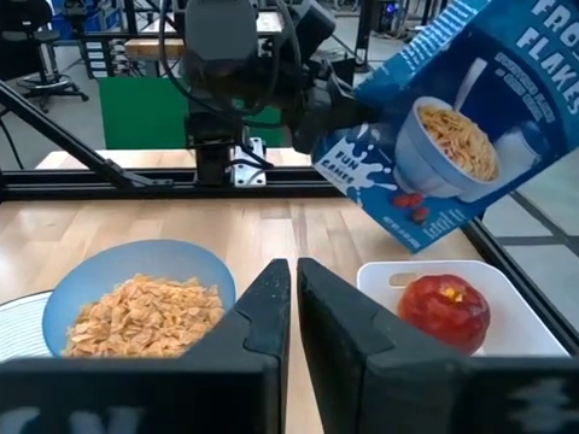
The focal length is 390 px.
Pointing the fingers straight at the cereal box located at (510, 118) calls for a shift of 0.240 meters right and 0.011 meters up.
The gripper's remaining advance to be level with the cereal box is 0.289 meters.
